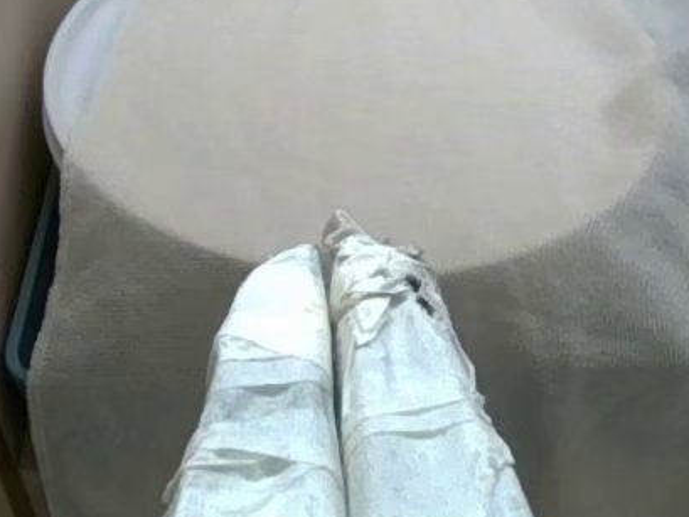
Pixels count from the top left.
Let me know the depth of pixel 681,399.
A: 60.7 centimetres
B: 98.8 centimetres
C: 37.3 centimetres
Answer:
C
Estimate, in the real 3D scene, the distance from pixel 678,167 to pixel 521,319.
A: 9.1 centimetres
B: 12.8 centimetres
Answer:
A
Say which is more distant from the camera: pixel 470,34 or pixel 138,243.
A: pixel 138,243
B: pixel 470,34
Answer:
B
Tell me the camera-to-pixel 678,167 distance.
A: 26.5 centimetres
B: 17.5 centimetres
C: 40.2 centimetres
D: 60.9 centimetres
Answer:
C
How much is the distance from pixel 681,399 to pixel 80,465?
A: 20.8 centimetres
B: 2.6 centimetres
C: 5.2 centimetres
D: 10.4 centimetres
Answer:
A
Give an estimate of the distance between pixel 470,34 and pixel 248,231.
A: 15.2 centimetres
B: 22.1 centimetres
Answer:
A
